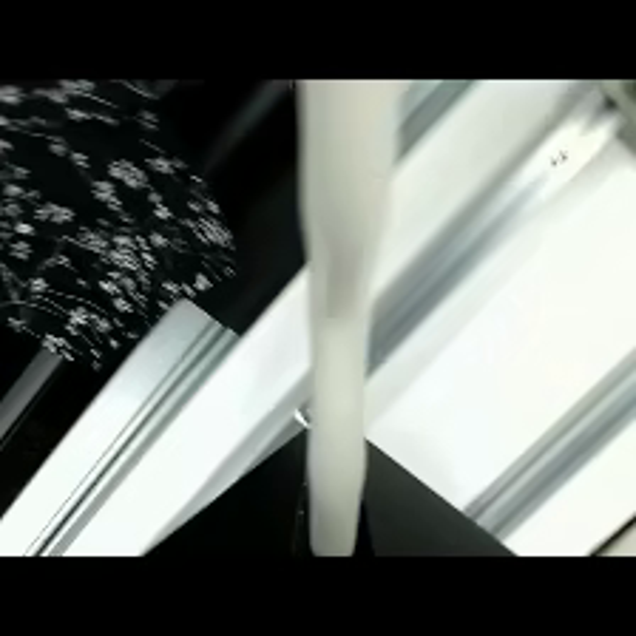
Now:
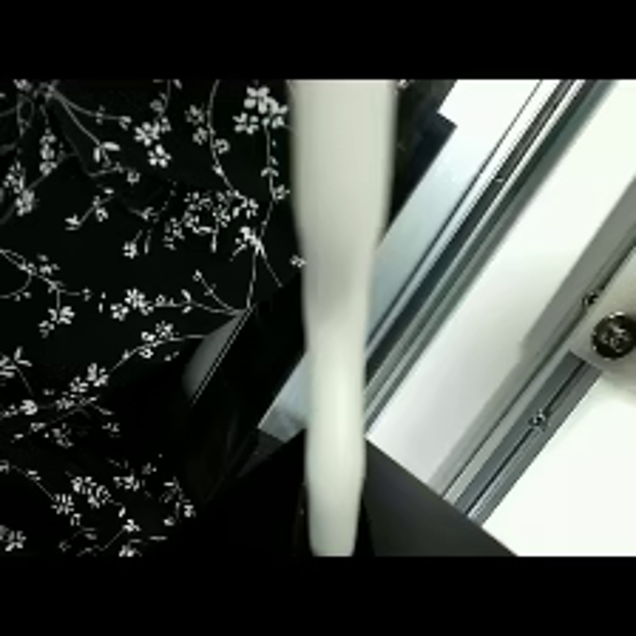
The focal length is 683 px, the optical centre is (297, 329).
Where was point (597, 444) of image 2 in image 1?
[607, 203]
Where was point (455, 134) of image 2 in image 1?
out of view
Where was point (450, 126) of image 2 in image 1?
out of view
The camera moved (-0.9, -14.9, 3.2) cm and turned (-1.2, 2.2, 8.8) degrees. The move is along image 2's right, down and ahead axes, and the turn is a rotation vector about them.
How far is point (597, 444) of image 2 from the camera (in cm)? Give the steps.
Match in image 1: (607, 203)
Lens distortion: small
Without the rotation = (607, 203) rotated by (1.2, -2.2, -8.8) degrees = (554, 147)
Parallax in y = 147 − 444 = -297 px
Pixels from centre = 147 − 329 = -182 px
Depth = (focal length × move down − pixels from centre × move ahead) ÷ parallax = (683 × (-14.9) − (-182) × 3.2) ÷ (-297) = (-10176.7 − (-582.4)) ÷ (-297) = -9594.3 ÷ (-297) = 32.3 cm
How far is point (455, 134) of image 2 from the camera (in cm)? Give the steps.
Match in image 1: out of view, so can't triangulate
Depth ≈ 26.5 cm
